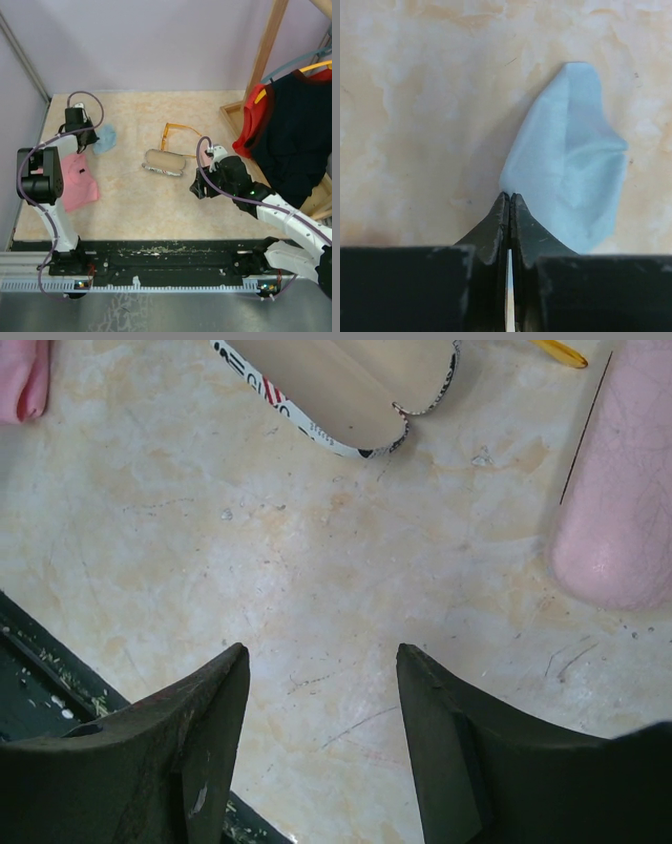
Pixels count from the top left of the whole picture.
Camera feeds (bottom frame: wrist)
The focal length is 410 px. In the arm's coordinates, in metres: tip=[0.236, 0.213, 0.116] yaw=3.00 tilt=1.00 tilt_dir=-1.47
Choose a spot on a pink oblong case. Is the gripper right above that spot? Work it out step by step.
Pink oblong case: at (617, 497)
Going straight down, the gripper lands at: (388, 642)
Error right in the picture ~ 0.111 m
Error up in the picture ~ 0.066 m
Picture right, in the arm's axes = (cos(yaw), sin(yaw)) = (cos(3.00), sin(3.00)) = (-0.990, 0.141)
Picture up, in the arm's axes = (-sin(yaw), cos(yaw)) = (-0.141, -0.990)
Move = error right * picture right + error up * picture up = 0.111 * (-0.990, 0.141) + 0.066 * (-0.141, -0.990) = (-0.119, -0.050) m
Target = tip + move = (0.236, 0.213) + (-0.119, -0.050) = (0.117, 0.163) m
Length of the move = sqrt((-0.119)**2 + (-0.050)**2) = 0.129 m
Lined up (within 0.02 m)? 0.129 >= 0.02, so no
